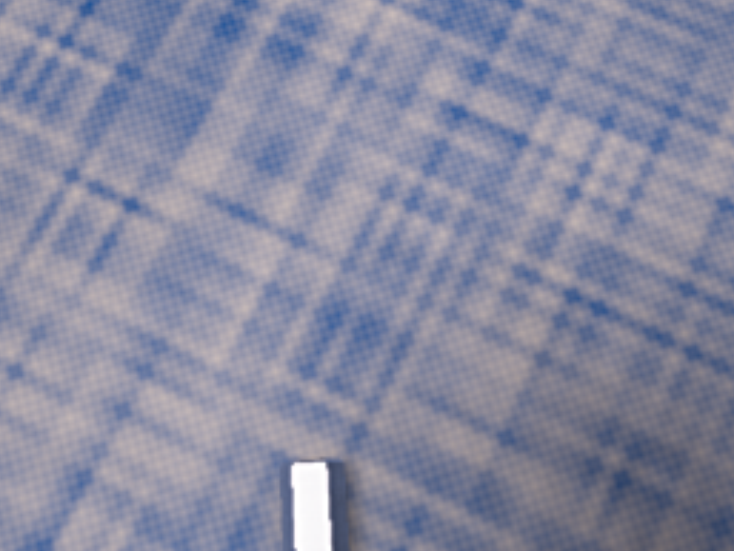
Calculate the distance from the surface at (35, 78) to the surface at (504, 355). Measure in inches. The distance of the surface at (35, 78) from the surface at (504, 355) is about 3.7 inches.
the depth at the surface at (7, 409) (inches)? The camera is separated from the surface at (7, 409) by 5.3 inches.
What is the direct line distance between the surface at (289, 155) and the surface at (7, 409) (inches)? The surface at (289, 155) and the surface at (7, 409) are 2.4 inches apart.
I'd like the distance from the camera to the surface at (484, 463). Measure in inches. The surface at (484, 463) appears at a camera distance of 5.1 inches.
How far off is the surface at (484, 463) from the surface at (566, 421) (inches)? The real-world distance between the surface at (566, 421) and the surface at (484, 463) is approximately 0.6 inches.
Depth estimate for the surface at (732, 446), please. Measure in inches. The surface at (732, 446) has a depth from the camera of 5.1 inches.
In this photo, does the surface at (289, 155) lie less than 3.2 inches from the point the shot was taken from? no
